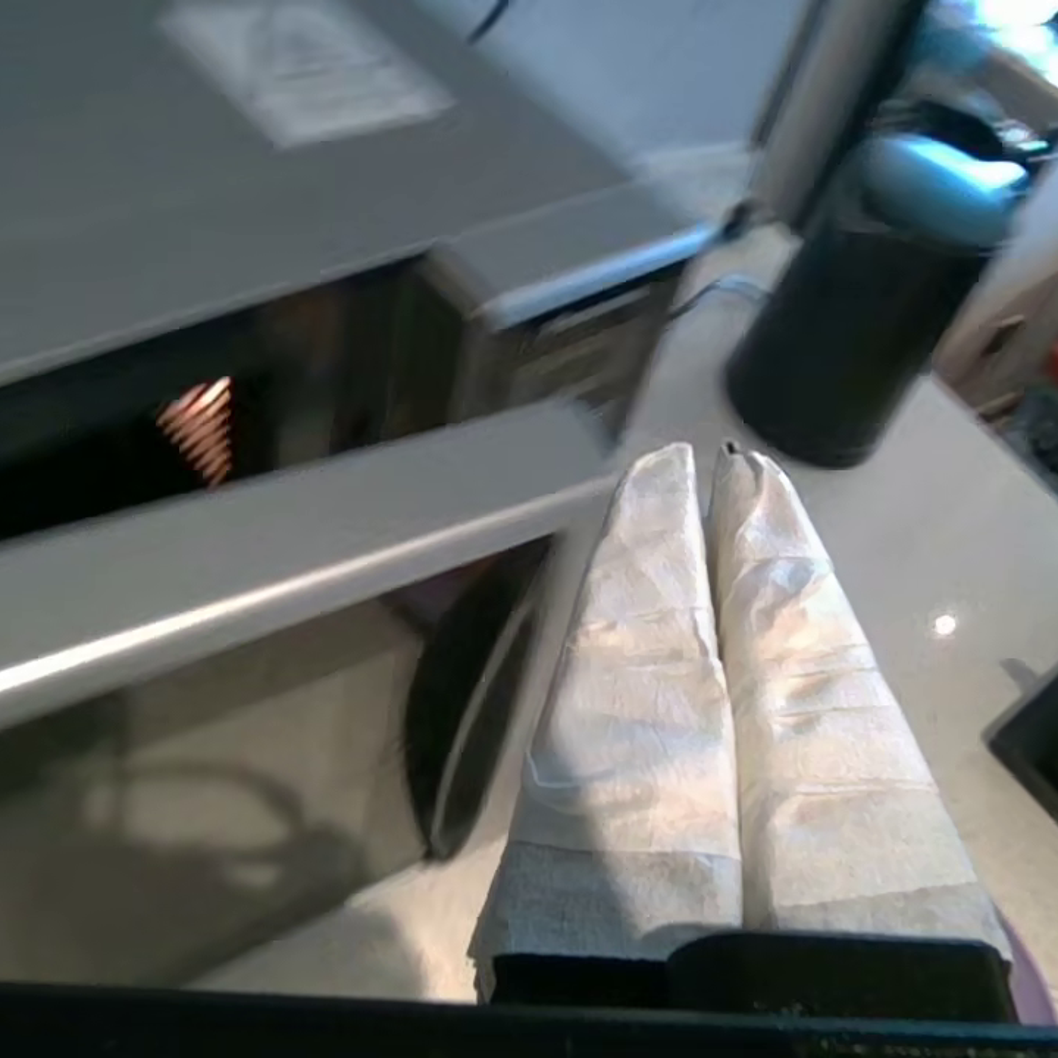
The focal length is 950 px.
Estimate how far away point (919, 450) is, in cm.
77.1
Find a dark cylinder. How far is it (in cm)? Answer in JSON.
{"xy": [905, 237], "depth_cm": 58.8}
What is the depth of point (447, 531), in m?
0.218
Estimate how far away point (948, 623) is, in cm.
66.2
